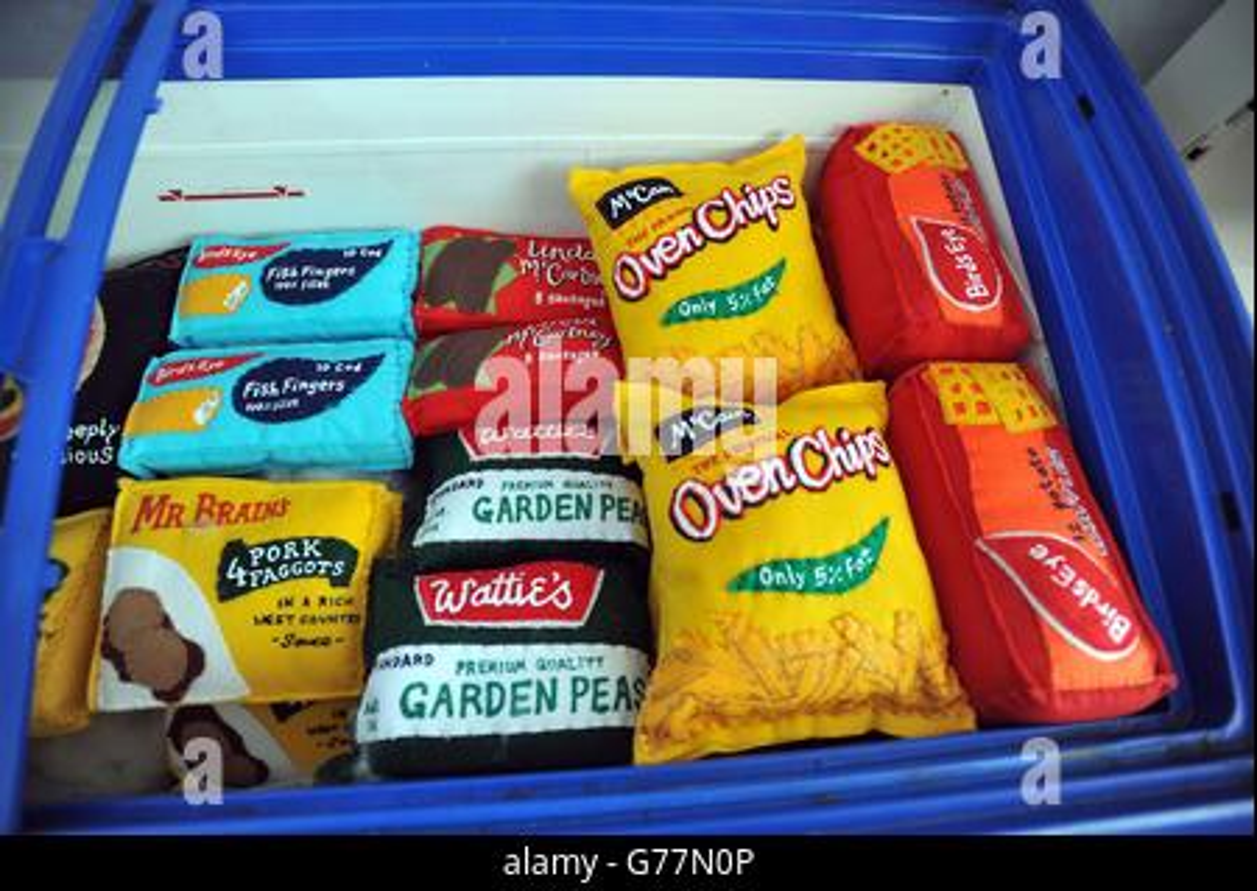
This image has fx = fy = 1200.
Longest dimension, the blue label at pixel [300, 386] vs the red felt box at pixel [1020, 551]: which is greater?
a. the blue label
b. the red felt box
b. the red felt box
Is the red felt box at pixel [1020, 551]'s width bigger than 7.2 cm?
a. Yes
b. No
a. Yes
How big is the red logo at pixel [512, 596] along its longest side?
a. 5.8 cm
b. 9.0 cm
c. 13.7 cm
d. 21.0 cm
c. 13.7 cm
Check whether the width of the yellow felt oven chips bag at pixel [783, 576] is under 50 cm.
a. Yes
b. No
a. Yes
